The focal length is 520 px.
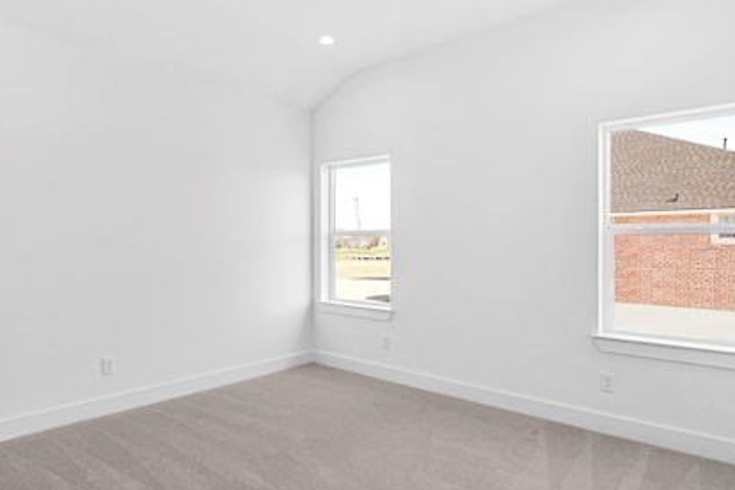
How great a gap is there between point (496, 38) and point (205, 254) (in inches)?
112

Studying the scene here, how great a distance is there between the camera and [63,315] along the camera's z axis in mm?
3351

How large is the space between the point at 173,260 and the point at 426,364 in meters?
2.26

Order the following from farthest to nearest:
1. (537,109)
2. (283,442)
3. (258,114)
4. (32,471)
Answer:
(258,114) > (537,109) > (283,442) > (32,471)

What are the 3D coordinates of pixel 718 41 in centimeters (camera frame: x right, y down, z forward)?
(193, -114, 318)

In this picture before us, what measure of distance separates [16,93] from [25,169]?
494 millimetres

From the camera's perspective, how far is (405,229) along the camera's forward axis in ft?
15.0

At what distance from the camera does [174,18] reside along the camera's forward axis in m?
3.48

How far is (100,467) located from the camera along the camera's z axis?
8.95ft

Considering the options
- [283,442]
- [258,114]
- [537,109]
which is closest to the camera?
[283,442]

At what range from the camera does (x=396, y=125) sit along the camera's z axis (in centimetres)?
460

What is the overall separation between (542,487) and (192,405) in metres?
2.45

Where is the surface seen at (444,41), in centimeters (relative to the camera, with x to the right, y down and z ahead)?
(60, -163, 428)

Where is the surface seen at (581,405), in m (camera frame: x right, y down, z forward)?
(1.39, 1.06, 3.68)

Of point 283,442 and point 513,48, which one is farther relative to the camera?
point 513,48

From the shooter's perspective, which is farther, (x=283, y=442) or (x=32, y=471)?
(x=283, y=442)

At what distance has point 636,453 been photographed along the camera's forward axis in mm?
3260

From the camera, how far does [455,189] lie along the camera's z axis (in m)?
4.25

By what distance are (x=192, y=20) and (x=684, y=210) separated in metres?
3.42

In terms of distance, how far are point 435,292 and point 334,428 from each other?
1.44 meters

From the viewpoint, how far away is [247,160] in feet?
15.3

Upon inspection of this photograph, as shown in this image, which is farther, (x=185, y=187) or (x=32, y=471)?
(x=185, y=187)

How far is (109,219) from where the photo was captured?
363cm
